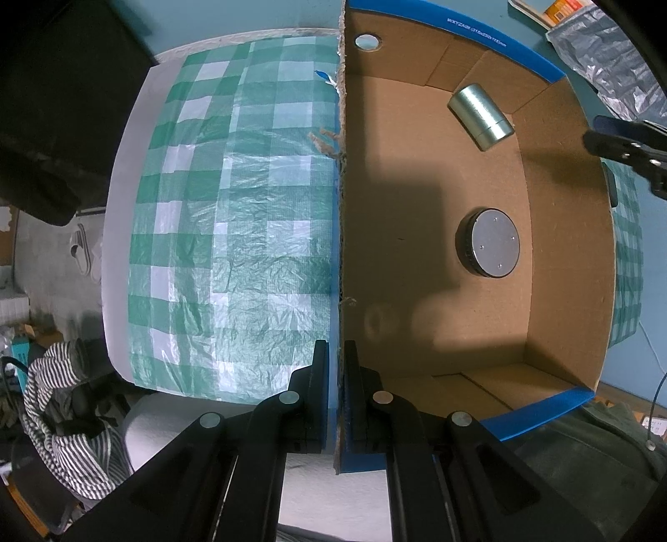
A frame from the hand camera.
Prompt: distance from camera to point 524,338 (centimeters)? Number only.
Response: 22.0

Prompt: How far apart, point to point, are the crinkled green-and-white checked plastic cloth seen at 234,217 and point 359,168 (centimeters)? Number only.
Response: 11.5

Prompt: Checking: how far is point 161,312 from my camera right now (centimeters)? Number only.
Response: 19.9

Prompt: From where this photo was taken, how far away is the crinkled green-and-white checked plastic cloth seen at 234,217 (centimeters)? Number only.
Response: 20.1

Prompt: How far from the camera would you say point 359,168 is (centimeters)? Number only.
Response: 20.3

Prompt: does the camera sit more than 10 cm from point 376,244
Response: Yes.

